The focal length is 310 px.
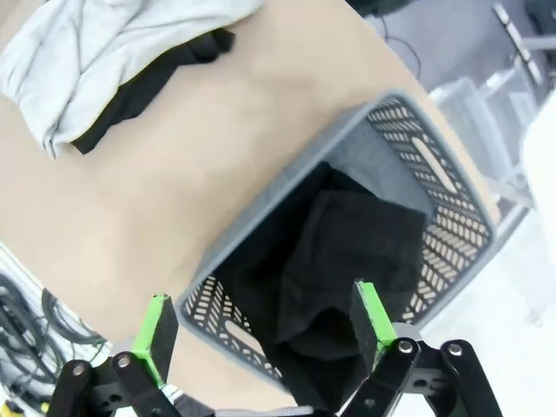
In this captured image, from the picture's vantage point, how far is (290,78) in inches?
13.96

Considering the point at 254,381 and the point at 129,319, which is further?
the point at 254,381

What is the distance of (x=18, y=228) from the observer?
1.201 feet

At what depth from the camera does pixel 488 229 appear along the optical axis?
30.6 centimetres

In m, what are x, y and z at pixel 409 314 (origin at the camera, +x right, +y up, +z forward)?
(0.156, -0.118, 0.341)

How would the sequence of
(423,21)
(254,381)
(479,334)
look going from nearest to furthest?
(254,381)
(423,21)
(479,334)

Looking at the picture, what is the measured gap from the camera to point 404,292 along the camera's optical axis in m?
0.255

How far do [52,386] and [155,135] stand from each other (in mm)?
789

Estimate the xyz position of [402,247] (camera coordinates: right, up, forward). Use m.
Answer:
(0.099, -0.025, 0.237)

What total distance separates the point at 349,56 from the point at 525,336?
1427 millimetres

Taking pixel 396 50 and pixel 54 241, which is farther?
pixel 396 50

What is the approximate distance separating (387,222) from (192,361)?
1.269 ft

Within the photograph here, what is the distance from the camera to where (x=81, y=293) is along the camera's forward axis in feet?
1.330

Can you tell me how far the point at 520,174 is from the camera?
51.83 inches

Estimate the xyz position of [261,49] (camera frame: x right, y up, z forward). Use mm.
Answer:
(-20, 197, 341)

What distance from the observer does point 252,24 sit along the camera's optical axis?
1.084ft

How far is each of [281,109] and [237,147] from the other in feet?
0.225

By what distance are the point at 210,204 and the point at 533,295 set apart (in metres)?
1.551

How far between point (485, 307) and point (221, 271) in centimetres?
154.2

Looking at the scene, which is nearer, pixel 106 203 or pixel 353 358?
pixel 353 358

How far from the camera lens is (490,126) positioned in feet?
3.864

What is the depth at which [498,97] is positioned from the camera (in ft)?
4.095

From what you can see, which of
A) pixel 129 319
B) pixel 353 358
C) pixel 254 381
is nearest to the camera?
pixel 353 358
